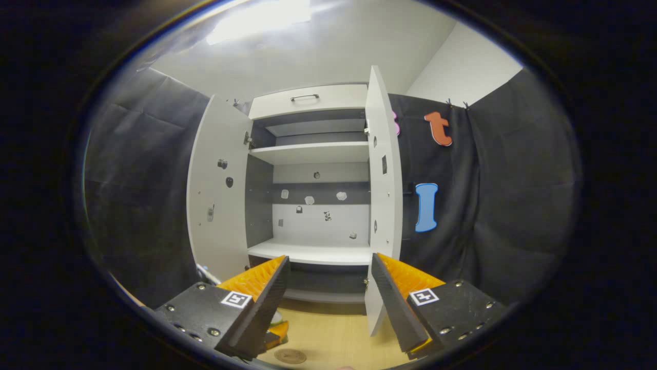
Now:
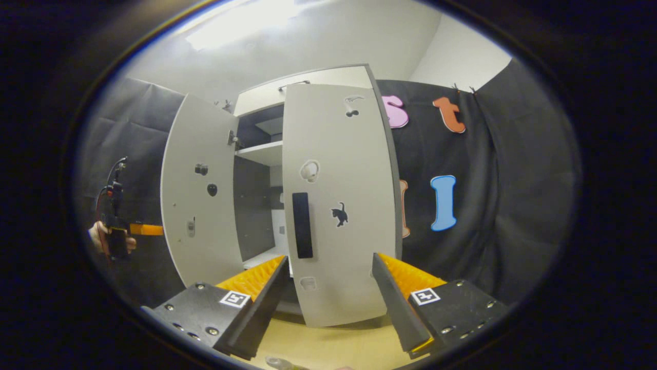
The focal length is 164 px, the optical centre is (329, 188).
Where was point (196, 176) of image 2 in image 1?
[218, 169]
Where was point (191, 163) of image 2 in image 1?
[215, 157]
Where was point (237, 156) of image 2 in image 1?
[250, 155]
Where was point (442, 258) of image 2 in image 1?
[422, 258]
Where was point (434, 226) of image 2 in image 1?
[417, 228]
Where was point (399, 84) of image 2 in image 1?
[395, 97]
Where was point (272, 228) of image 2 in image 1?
[272, 220]
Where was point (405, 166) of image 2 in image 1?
hidden
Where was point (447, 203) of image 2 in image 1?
[429, 208]
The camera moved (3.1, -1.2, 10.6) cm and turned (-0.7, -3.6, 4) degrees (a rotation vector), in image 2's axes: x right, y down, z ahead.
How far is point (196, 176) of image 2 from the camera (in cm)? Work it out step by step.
Match in image 1: (218, 169)
Lens distortion: too large to triangulate
Estimated depth ~ 31.6 cm
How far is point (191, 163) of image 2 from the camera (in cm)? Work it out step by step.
Match in image 1: (215, 157)
Lens distortion: too large to triangulate
Estimated depth ~ 30.0 cm
